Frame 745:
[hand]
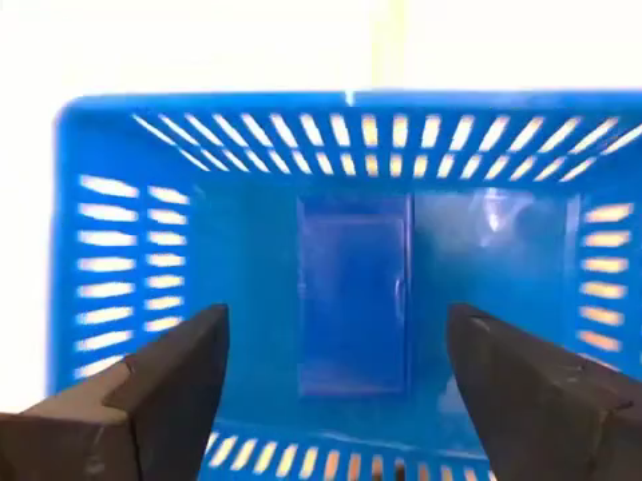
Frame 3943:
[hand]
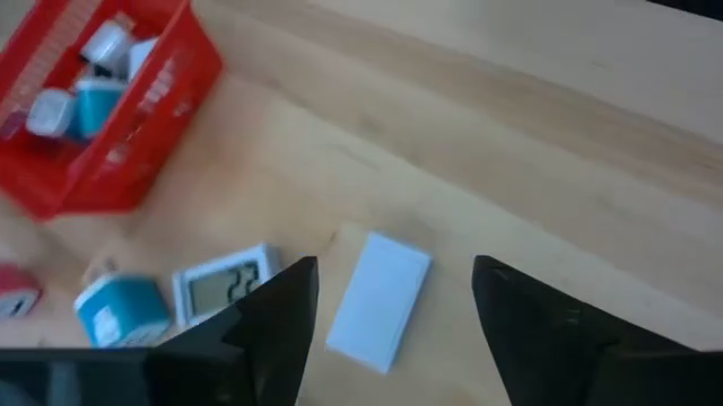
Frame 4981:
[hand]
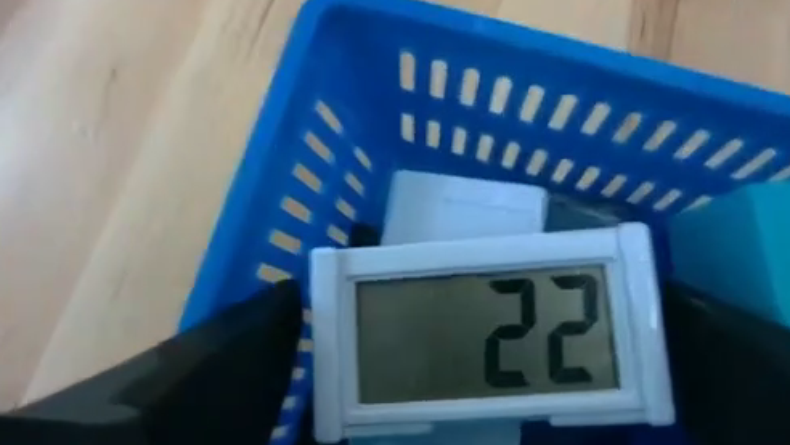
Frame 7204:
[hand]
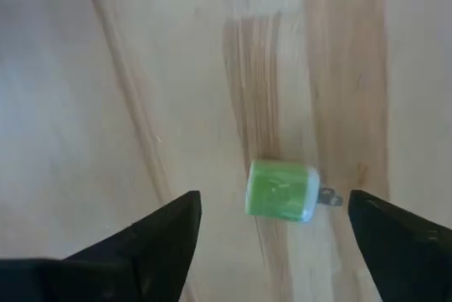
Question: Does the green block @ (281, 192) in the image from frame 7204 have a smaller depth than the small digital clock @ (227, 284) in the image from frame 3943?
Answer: yes

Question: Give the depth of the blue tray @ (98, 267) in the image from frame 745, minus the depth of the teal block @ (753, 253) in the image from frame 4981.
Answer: 0.025 m

